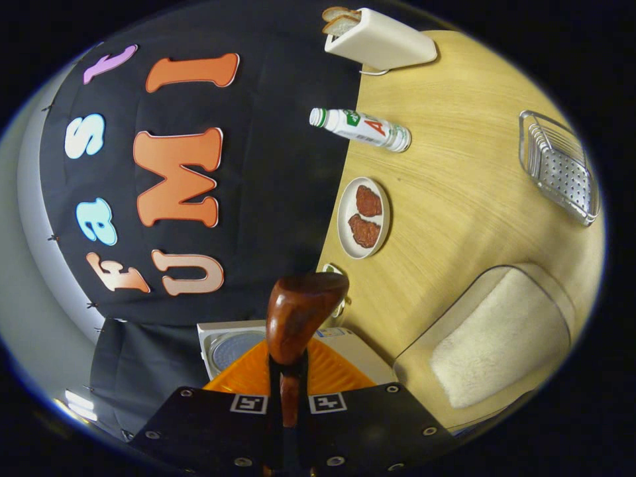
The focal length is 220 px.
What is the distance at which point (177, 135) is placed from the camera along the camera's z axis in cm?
45.6

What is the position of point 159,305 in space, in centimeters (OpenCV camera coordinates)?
(-75.6, 37.7, 77.5)

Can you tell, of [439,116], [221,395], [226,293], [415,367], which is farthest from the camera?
[226,293]

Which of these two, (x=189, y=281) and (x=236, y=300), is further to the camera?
(x=236, y=300)

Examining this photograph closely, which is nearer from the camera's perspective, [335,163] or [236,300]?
[335,163]

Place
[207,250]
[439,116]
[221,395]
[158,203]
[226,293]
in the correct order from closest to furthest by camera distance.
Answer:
[221,395]
[439,116]
[158,203]
[207,250]
[226,293]

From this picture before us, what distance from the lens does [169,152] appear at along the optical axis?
1.565 ft

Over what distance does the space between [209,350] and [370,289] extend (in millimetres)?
415

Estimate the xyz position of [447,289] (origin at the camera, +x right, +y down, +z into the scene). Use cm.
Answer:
(20.7, 8.6, 28.0)

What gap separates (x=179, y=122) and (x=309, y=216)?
0.57m

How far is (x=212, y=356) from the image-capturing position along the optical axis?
0.37m

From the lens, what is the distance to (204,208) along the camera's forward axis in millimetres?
622

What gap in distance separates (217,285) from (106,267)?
567 mm

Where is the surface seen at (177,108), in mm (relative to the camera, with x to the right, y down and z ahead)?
(-386, -444, 405)

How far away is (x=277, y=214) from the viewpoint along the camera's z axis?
0.72 meters

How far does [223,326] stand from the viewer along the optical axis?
0.39 metres

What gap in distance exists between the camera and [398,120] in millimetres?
361

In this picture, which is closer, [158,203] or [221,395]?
[221,395]

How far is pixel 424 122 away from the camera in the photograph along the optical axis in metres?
0.30

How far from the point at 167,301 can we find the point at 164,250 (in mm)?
341

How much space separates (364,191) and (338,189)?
205 millimetres

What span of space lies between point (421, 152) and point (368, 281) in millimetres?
355

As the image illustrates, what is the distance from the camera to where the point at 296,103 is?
1.669 ft
